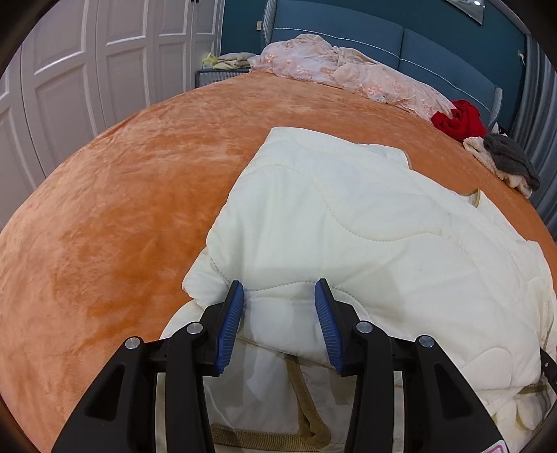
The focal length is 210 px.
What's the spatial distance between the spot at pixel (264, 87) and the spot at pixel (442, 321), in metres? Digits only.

0.73

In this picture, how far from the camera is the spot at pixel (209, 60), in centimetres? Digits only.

119

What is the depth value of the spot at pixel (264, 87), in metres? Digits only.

0.59

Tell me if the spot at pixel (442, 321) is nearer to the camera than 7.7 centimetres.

nope

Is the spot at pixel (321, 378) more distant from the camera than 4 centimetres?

yep

